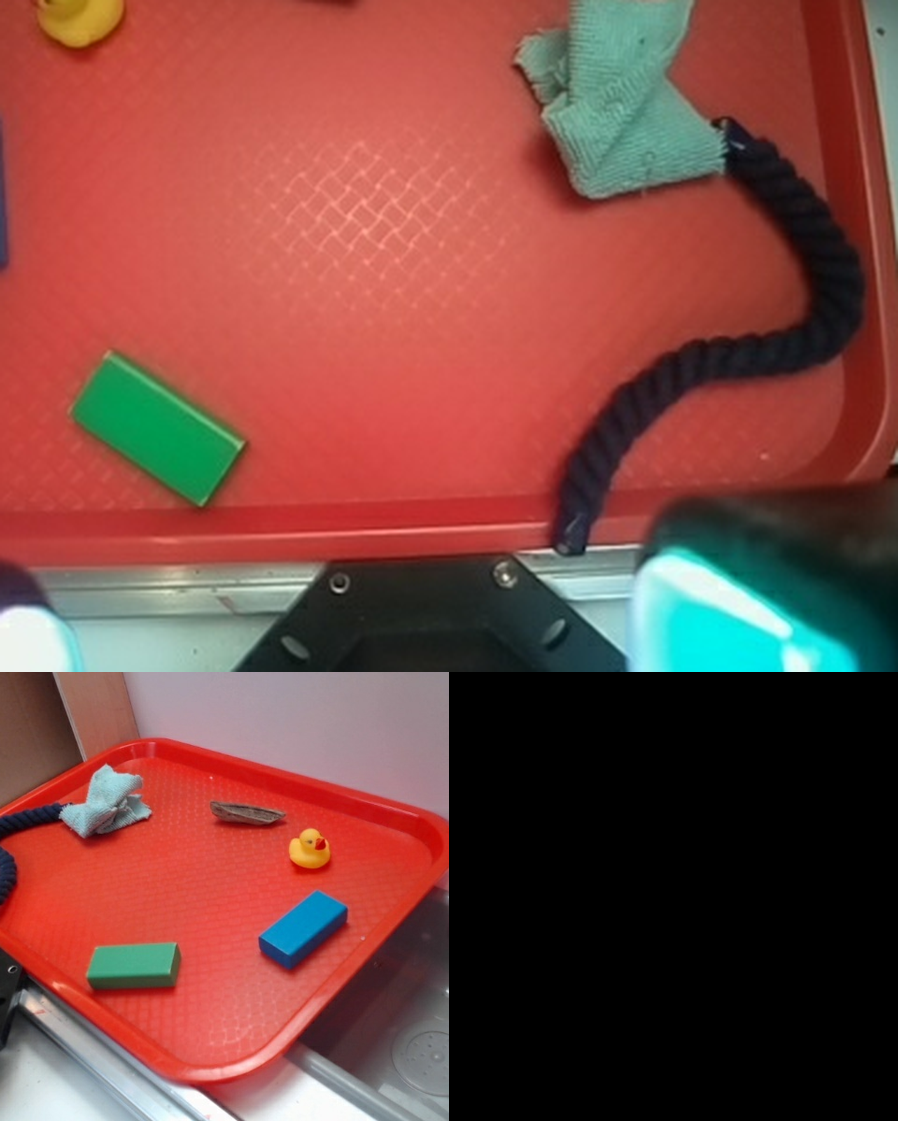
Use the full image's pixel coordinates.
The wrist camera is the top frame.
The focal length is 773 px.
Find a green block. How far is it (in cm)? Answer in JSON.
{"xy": [159, 426], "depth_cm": 28.9}
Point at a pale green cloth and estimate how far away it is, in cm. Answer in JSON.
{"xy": [619, 94], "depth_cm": 28.8}
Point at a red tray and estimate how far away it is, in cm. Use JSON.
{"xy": [353, 493], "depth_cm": 29.7}
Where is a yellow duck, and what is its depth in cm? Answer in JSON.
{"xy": [77, 3], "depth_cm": 29.6}
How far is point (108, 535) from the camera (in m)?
0.284
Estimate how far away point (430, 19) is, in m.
0.313
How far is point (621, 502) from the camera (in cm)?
29.2
